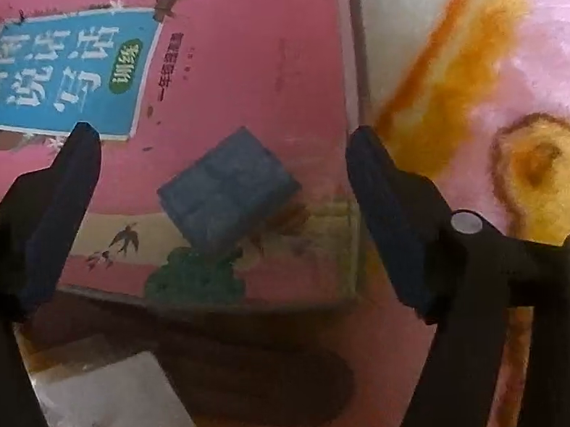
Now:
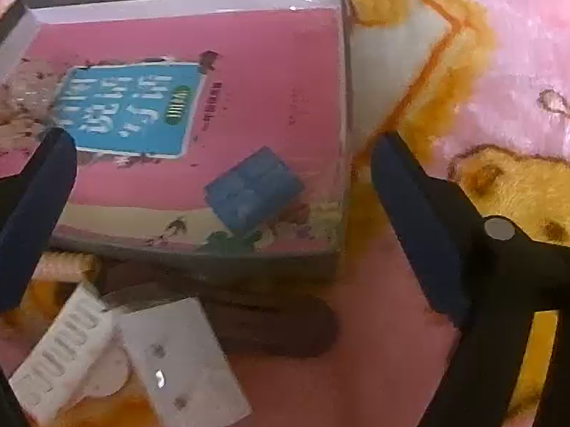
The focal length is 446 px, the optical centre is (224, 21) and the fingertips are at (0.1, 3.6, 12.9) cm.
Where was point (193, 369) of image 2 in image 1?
out of view
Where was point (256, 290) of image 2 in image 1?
[237, 339]
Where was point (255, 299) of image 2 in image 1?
[239, 351]
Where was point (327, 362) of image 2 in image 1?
out of view
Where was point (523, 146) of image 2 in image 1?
out of view
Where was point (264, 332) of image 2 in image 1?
[253, 396]
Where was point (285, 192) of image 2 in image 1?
[275, 198]
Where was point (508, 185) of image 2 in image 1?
[568, 170]
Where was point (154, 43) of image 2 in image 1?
out of view
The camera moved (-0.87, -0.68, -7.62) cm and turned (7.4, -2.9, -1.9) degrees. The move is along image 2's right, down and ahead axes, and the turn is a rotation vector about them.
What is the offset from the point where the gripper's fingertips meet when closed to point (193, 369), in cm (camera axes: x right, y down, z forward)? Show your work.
In image 1: out of view, so can't triangulate
Depth ~ 14.3 cm
Right of the camera ~ -1.3 cm
Down from the camera ~ 14.5 cm
From the fingertips = (right, down, depth) - fingertips = (-1.3, 14.5, 14.3) - (0.1, 3.6, 12.9) = (-1.4, 10.9, 1.4) cm
Between the fingers? no
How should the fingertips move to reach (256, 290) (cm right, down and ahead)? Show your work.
In image 1: (237, 339)
Lens distortion: too large to triangulate
Depth ~ 18.2 cm
Right of the camera ~ 1.5 cm
Down from the camera ~ 12.7 cm
From the fingertips = (right, down, depth) - fingertips = (1.5, 12.7, 18.2) - (0.1, 3.6, 12.9) = (1.4, 9.1, 5.3) cm
Between the fingers? no
